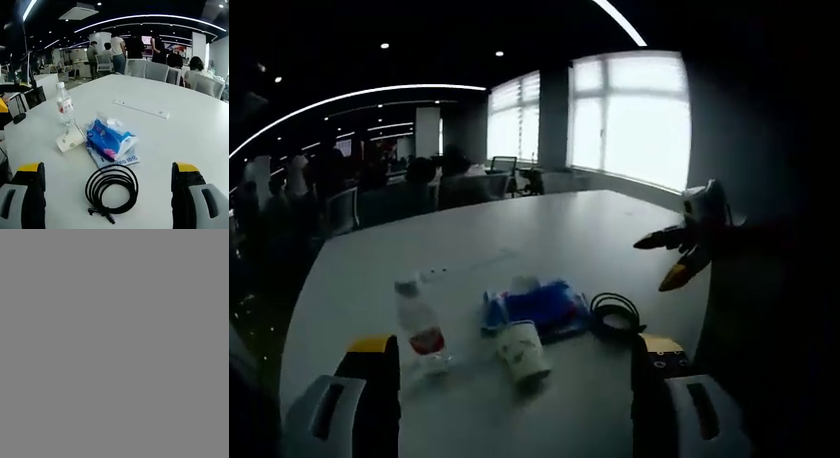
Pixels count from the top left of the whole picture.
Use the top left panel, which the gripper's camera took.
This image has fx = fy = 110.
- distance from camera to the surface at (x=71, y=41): 4.45 m
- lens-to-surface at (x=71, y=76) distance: 4.17 m
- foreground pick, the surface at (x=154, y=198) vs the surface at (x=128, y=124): The surface at (x=154, y=198)
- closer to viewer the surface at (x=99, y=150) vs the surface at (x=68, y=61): The surface at (x=99, y=150)
